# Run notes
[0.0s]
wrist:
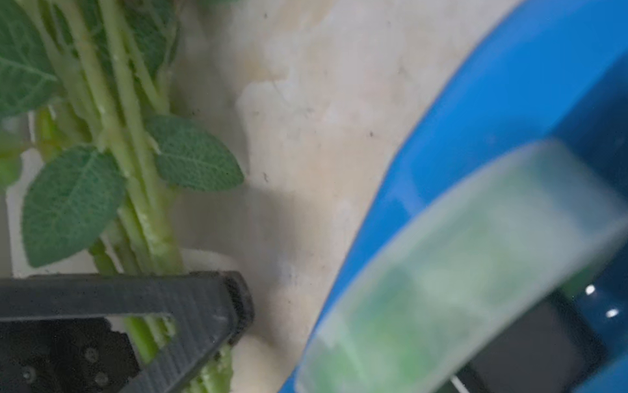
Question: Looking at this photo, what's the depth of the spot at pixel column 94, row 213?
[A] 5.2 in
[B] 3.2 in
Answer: [A] 5.2 in

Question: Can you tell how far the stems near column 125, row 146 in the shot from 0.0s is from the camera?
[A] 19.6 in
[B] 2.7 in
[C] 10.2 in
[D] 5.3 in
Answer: [D] 5.3 in

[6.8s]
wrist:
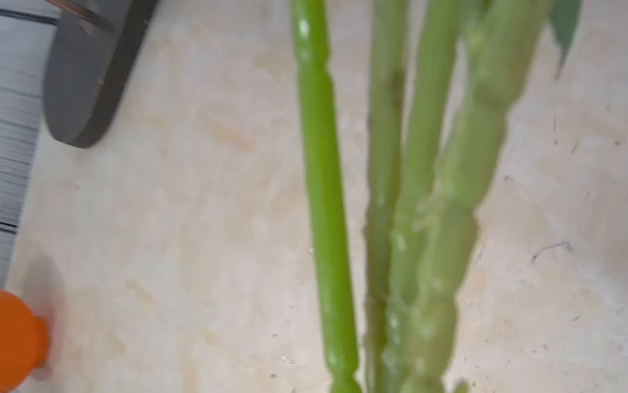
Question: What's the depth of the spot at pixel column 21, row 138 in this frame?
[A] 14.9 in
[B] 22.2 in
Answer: [B] 22.2 in

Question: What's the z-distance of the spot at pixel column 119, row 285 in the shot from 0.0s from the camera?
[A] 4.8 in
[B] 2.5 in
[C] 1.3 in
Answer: [A] 4.8 in

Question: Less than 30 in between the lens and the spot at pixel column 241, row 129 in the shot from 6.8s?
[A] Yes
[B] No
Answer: [A] Yes

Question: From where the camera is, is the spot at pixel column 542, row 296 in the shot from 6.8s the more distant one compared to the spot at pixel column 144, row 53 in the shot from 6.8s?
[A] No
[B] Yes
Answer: [A] No

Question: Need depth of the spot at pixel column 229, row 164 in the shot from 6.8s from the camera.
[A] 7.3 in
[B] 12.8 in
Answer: [B] 12.8 in

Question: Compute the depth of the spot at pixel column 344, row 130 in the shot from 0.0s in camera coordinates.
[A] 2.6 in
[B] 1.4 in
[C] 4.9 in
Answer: [C] 4.9 in

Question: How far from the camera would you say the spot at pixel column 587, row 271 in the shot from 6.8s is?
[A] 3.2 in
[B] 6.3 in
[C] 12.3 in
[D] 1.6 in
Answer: [B] 6.3 in

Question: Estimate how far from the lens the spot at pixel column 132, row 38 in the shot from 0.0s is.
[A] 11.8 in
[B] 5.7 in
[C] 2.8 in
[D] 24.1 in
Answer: [B] 5.7 in

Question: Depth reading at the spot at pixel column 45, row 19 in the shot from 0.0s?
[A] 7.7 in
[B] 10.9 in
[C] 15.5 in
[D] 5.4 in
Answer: [D] 5.4 in

